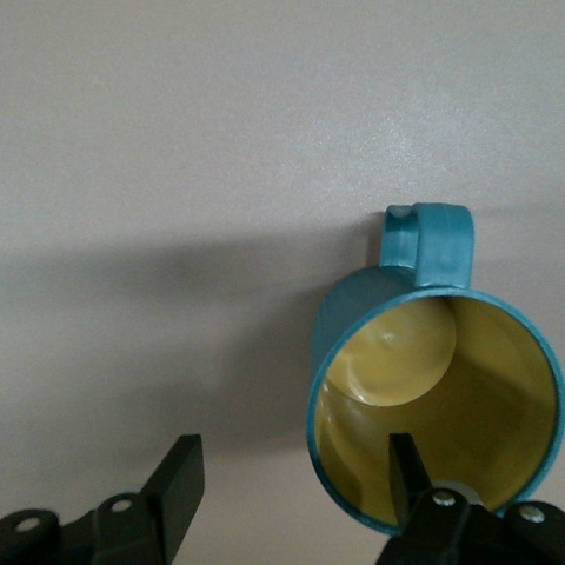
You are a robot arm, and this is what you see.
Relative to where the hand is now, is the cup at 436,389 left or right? right
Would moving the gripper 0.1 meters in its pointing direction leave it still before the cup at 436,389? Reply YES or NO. NO
